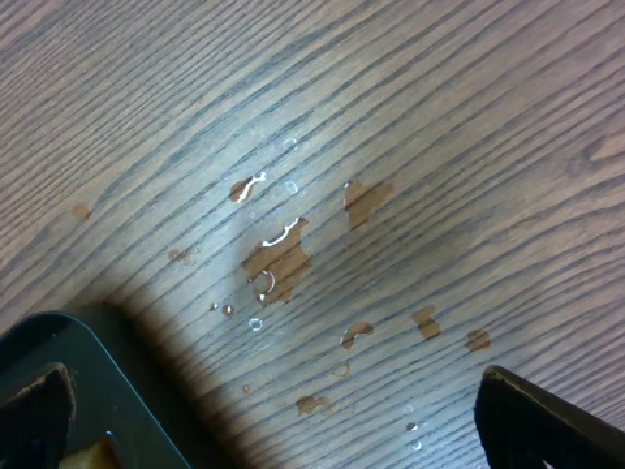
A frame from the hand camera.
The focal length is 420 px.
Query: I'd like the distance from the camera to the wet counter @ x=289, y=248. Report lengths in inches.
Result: 8.3
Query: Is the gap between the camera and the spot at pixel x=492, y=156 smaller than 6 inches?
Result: nope
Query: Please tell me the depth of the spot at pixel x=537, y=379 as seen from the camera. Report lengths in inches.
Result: 8.6
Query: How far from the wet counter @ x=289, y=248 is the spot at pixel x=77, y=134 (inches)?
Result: 4.9
